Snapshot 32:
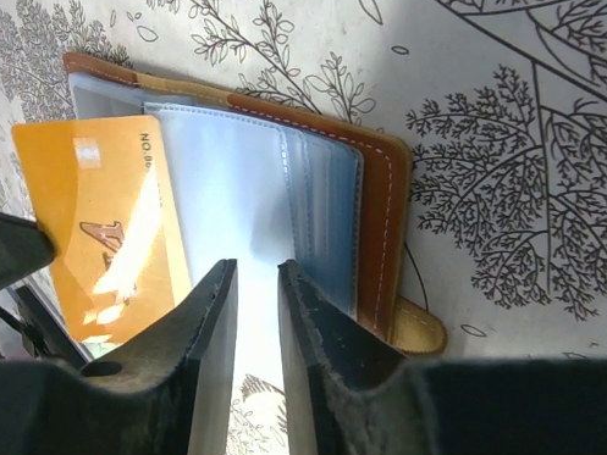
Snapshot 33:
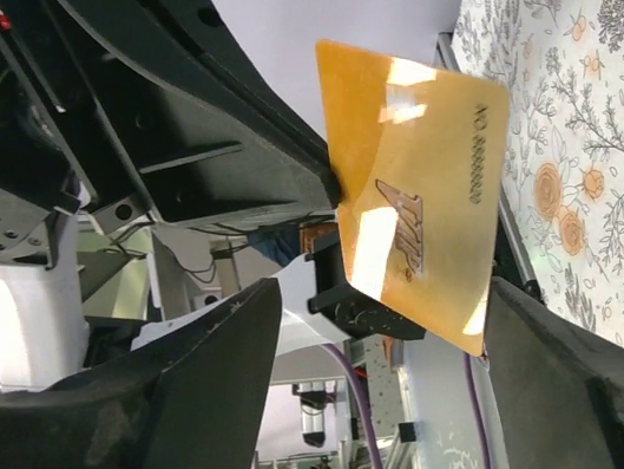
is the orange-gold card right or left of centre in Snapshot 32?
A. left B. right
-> A
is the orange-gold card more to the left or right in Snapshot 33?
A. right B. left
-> A
